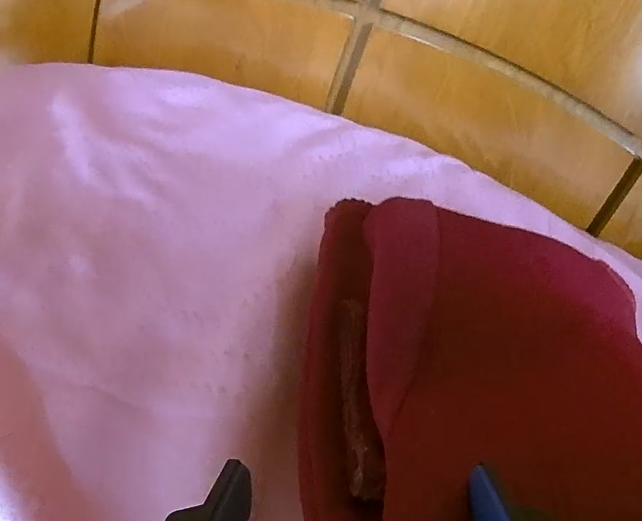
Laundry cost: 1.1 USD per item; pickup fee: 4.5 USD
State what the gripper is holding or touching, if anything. The gripper doesn't appear to be holding anything; its tips are apart, with one over the red fabric.
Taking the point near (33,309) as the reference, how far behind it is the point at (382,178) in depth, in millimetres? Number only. 206
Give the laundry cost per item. 1.1 USD
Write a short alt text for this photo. A folded dark red cloth lies on a smooth pink sheet beside a tiled floor.
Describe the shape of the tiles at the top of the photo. Flat and rectangular
